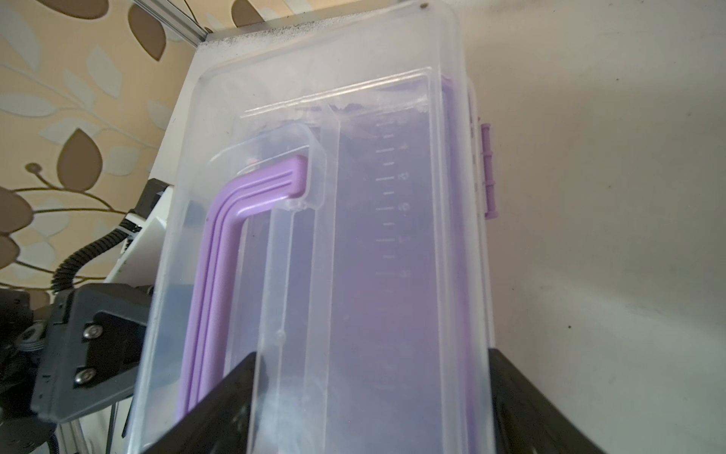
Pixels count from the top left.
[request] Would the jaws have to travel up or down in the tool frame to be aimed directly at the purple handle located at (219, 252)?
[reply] Up
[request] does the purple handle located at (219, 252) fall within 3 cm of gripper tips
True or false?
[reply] False
